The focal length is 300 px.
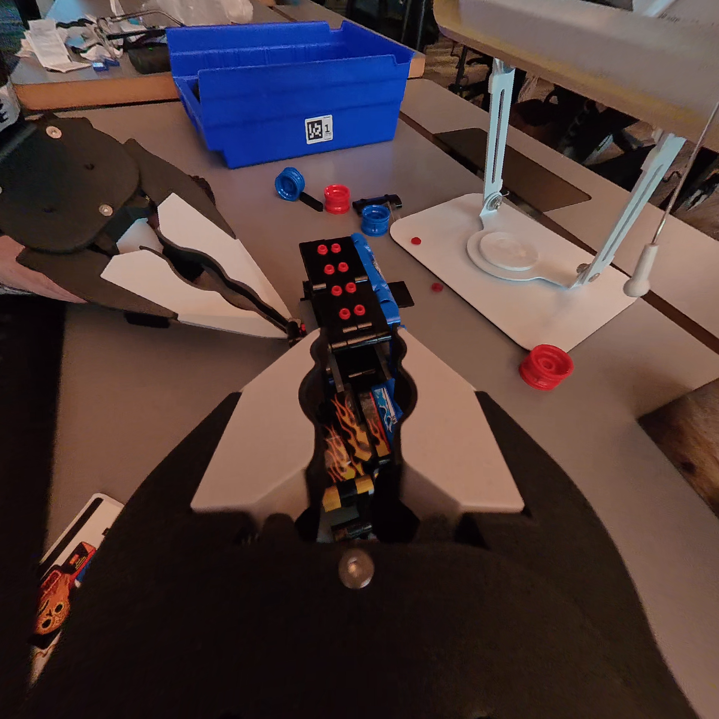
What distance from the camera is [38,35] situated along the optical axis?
1.602 feet

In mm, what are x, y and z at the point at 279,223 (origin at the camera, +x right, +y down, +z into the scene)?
(-92, -157, 347)

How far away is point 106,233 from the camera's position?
161 mm

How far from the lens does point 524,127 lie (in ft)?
6.109

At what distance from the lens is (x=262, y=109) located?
0.372 m

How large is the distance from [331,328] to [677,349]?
31.2 cm

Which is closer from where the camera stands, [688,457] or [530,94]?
[688,457]

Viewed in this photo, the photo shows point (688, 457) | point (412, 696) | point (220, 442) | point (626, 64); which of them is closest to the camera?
point (412, 696)

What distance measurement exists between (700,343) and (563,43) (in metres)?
0.268

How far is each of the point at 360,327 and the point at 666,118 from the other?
18.6 cm

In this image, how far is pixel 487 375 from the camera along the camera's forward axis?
24.1 centimetres

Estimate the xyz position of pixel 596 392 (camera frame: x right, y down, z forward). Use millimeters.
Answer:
(186, 26, 236)

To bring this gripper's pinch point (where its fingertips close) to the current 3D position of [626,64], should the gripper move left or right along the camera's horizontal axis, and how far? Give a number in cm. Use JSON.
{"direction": "right", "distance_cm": 13.5}

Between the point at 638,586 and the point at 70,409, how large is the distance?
370 mm

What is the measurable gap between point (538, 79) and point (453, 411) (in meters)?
3.210

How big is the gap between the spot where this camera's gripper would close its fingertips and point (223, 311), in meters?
0.087

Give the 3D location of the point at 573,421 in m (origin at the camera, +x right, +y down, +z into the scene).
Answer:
(0.157, 0.046, 0.221)

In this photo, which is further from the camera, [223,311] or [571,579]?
[223,311]

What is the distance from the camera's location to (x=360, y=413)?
150 millimetres

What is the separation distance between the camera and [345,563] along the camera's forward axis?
0.051 metres

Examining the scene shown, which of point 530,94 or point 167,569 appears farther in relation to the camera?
point 530,94

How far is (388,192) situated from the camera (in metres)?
0.394

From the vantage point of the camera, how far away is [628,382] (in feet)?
0.796

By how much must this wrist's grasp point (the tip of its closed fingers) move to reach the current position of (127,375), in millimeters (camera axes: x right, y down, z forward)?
(-175, 27, 75)

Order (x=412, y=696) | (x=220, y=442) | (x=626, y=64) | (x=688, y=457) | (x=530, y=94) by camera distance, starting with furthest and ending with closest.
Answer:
(x=530, y=94) → (x=688, y=457) → (x=626, y=64) → (x=220, y=442) → (x=412, y=696)

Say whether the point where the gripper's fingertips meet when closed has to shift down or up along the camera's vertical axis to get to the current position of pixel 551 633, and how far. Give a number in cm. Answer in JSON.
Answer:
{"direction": "down", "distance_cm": 5.4}

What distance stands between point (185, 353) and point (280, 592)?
23.6 centimetres
